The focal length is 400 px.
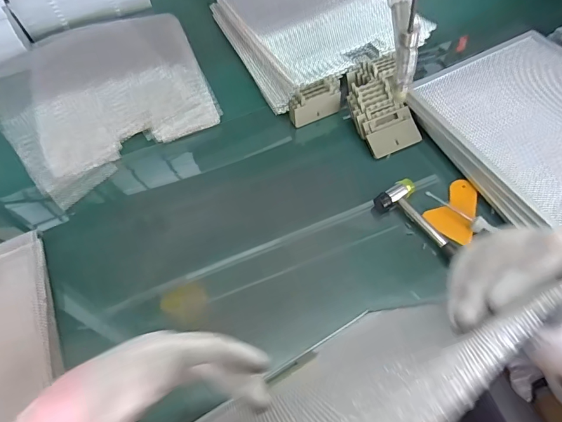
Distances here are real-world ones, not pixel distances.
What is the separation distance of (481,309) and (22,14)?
926mm

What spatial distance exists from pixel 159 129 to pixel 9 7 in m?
0.41

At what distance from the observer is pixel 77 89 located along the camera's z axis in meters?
0.67

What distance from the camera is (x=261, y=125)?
71.8 centimetres

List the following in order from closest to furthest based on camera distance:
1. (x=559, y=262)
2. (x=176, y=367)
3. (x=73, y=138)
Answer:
(x=559, y=262) → (x=176, y=367) → (x=73, y=138)

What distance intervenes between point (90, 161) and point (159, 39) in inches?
10.46

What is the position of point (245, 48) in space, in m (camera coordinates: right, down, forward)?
(-0.067, -0.306, 0.757)

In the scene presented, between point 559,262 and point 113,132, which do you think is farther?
point 113,132

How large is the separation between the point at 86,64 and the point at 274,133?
349 millimetres

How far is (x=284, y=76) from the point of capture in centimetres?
67.3

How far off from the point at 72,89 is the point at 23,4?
0.821 ft

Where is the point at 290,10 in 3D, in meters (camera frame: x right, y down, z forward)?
(0.020, -0.417, 0.834)

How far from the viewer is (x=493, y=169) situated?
56.0cm

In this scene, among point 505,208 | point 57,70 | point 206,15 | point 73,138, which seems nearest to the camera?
point 505,208

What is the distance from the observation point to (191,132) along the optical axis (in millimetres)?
673

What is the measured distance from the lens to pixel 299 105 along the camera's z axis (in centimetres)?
64.5

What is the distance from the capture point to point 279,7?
0.83m

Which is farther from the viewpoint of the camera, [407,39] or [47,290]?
[47,290]

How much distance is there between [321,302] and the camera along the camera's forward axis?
20.99 inches

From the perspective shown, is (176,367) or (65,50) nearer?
(176,367)

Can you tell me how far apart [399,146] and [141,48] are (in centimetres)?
48.1

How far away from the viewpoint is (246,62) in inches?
29.69

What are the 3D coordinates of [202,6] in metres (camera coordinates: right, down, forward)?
(-0.178, -0.467, 0.915)
